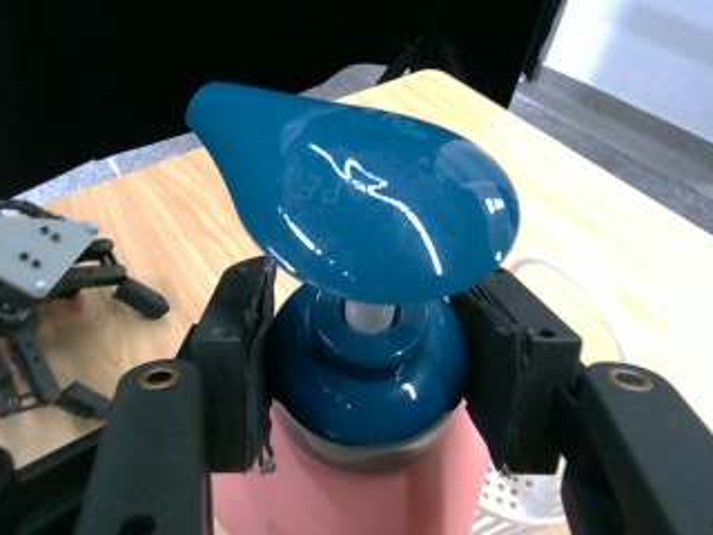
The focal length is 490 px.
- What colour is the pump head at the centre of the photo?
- The pump head is blue.
- Distance between the pump bottle located at (362, 368) and the point at (81, 112) please
- Around 1369 millimetres, point to point.
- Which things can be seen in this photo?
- A bottle with a pump top, black gripper fingers, another robotic hand or gripper at the left, a clear item with small holes, and a wooden table.
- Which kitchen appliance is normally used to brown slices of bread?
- A toaster
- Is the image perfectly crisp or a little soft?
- A little soft
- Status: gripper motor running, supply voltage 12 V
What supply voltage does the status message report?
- 12 V
